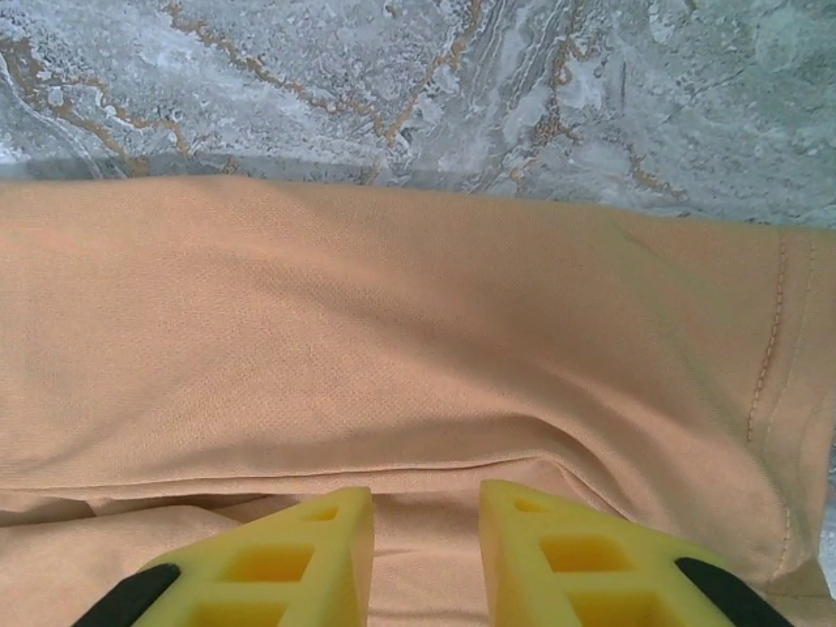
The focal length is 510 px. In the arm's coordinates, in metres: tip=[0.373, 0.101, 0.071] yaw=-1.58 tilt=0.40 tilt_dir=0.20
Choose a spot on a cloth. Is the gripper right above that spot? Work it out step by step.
Cloth: at (230, 349)
Going straight down, the gripper lands at: (439, 434)
Offset right in the picture ≈ -0.059 m
Offset up in the picture ≈ 0.024 m
Picture right, in the arm's axes = (cos(yaw), sin(yaw)) = (cos(-1.58), sin(-1.58)) = (-0.009, -1.000)
Picture up, in the arm's axes = (-sin(yaw), cos(yaw)) = (1.000, -0.009)
Move = offset right * picture right + offset up * picture up = -0.059 * (-0.009, -1.000) + 0.024 * (1.000, -0.009) = (0.025, 0.059) m
Goal = tip + move = (0.373, 0.101) + (0.025, 0.059) = (0.398, 0.160) m
Length of the move = sqrt(0.025^2 + 0.059^2) = 0.064 m
Lined up (within 0.02 m)? 0.064 >= 0.02, so no
